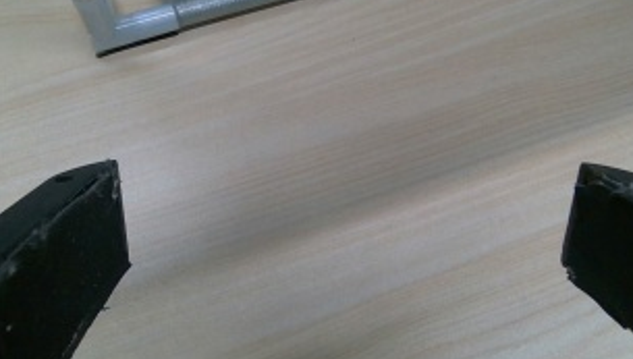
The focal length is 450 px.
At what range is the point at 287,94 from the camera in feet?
0.595

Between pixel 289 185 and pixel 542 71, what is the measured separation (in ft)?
0.395

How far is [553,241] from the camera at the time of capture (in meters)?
0.162

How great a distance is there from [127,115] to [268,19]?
2.92 inches

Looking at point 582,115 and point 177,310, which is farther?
point 582,115

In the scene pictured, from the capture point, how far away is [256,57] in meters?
0.188

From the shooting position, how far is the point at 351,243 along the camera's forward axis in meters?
0.158

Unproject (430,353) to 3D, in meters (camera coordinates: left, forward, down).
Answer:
(-0.035, 0.144, 0.054)

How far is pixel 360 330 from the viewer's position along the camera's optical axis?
146 millimetres

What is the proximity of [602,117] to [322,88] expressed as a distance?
115 mm

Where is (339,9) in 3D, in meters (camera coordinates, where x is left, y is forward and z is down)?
(-0.010, 0.202, -0.078)

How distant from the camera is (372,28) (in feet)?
0.649

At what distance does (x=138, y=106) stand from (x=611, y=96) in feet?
0.639

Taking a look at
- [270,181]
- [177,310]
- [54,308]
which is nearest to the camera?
[54,308]

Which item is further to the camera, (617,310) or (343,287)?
(343,287)

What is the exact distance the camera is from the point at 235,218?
159 millimetres

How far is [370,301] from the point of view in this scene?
0.150 m

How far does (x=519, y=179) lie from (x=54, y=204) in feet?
0.508

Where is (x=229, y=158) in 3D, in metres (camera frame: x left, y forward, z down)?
(0.033, 0.168, -0.008)

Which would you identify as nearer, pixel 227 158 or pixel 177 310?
pixel 177 310

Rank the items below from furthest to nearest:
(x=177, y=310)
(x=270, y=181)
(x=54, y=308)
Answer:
1. (x=270, y=181)
2. (x=177, y=310)
3. (x=54, y=308)

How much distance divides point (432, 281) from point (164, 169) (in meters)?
0.103

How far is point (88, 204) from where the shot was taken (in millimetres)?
76
